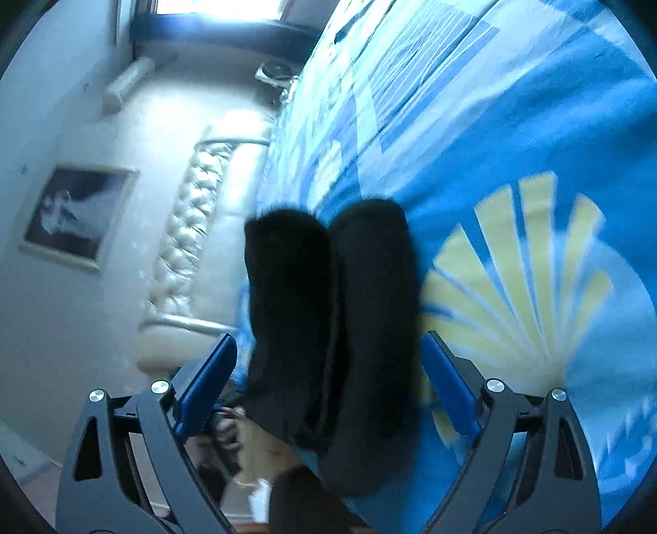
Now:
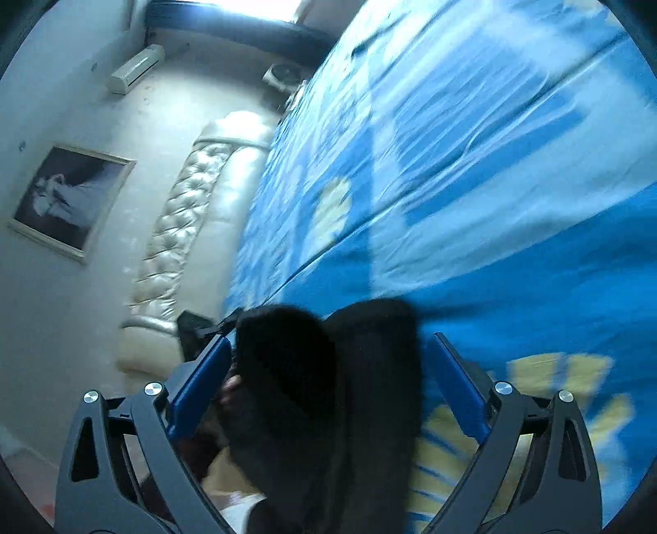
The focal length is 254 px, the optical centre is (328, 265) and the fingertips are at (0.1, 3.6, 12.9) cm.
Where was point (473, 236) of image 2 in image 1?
[430, 135]
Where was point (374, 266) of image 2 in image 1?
[364, 190]
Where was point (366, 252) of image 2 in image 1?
[357, 184]
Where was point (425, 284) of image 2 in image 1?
[402, 183]
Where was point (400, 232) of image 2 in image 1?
[379, 157]
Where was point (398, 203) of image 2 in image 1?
[376, 139]
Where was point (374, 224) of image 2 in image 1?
[360, 161]
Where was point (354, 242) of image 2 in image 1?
[348, 179]
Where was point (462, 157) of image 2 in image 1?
[418, 88]
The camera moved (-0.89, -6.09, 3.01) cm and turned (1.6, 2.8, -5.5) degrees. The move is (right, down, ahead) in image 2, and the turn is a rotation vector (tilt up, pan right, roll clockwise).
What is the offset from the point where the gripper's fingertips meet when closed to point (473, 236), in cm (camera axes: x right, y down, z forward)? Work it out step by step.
Same point in image 1: (430, 135)
Lens distortion: too large to triangulate
Depth by eye ~ 12.0 cm
Right of the camera ~ 7.8 cm
Down from the camera ~ -1.6 cm
From the fingertips = (right, down, depth) - fingertips = (7.8, -1.6, 12.0) - (0.1, 3.6, 12.9) = (7.7, -5.2, -0.9) cm
If I closed now, would that point be between the fingertips? no
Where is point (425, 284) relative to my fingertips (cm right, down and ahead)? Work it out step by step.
Same point in image 1: (402, 183)
Lens distortion: small
With the camera's turn undone = (402, 183) rotated by (-1.6, -2.8, 5.5) degrees = (395, 198)
Disparity in y = 198 - 284 = -86 px
Pixels from centre = 198 - 265 = -67 px
Depth = (focal length * move down - pixels from centre * move ahead) / disparity = (254 * (-6.09) - (-67) * 3.01) / (-86) = (-1546.86 - (-201.67)) / (-86) = -1345.19 / (-86) = 15.6 cm
Right of the camera ~ 6.3 cm
Down from the camera ~ 1.2 cm
From the fingertips = (right, down, depth) - fingertips = (6.3, 1.2, 15.6) - (0.1, 3.6, 12.9) = (6.2, -2.4, 2.7) cm
If I closed now, would that point be between the fingertips? no
